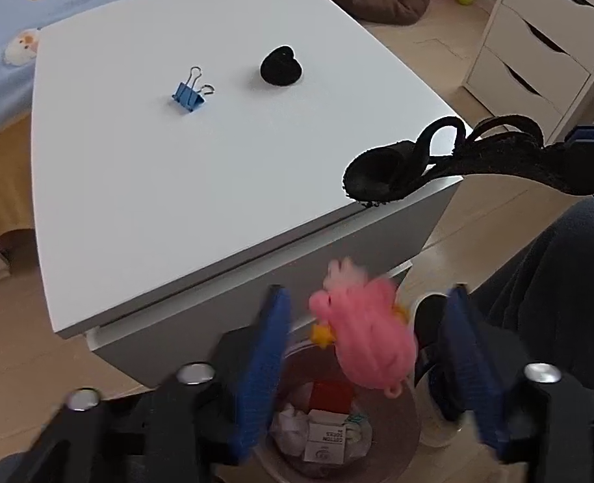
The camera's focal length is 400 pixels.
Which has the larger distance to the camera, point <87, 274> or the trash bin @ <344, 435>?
Probably the trash bin @ <344, 435>.

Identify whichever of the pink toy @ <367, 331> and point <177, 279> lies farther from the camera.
I'd go with point <177, 279>.

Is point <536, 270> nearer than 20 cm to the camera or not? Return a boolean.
False

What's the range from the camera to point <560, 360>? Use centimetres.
Maybe 24.4 cm.

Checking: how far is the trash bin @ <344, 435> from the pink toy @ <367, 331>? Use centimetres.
Straight line: 53.5 cm.

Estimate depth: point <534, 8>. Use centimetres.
Maybe 73.3 cm.

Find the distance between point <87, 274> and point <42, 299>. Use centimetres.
I'd say 63.9 cm.

